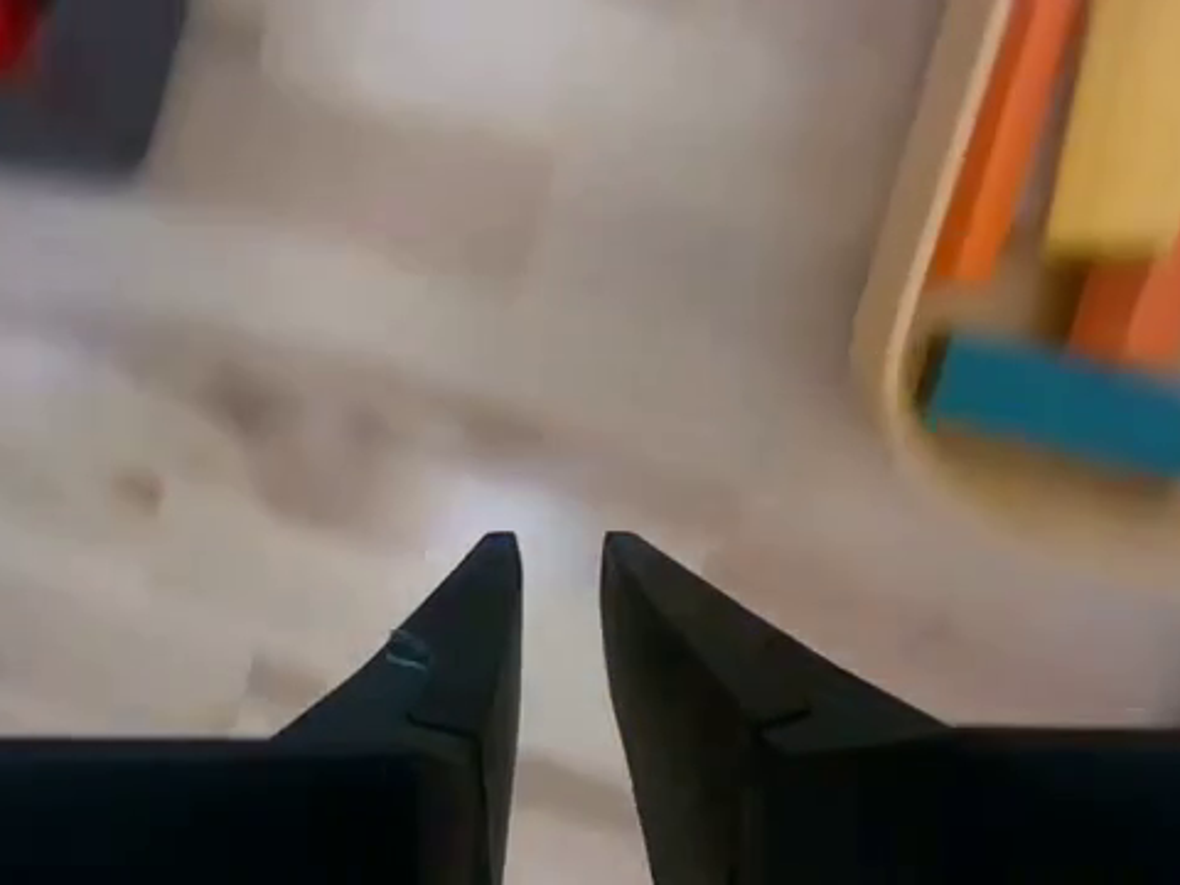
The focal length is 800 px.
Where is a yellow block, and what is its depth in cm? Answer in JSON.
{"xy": [1156, 45], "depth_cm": 18.4}
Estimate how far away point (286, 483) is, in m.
0.257
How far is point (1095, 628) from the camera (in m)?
0.224
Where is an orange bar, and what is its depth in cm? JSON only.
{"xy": [1139, 296], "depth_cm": 19.6}
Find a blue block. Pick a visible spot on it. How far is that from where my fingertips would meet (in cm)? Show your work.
Where the fingertips would meet: pixel (579, 576), depth ≈ 10.9 cm
Blue block: pixel (1139, 421), depth ≈ 20.5 cm
Forward = object depth - fingertip depth = 20.5 - 10.9 = 9.6 cm
Right of the fingertips ≈ 15.5 cm
Down from the fingertips ≈ -2.3 cm
Total distance = √(forward² + right² + down²) = √(9.6² + 15.5² + (-2.3)²) = 18.4 cm
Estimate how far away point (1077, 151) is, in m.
0.194
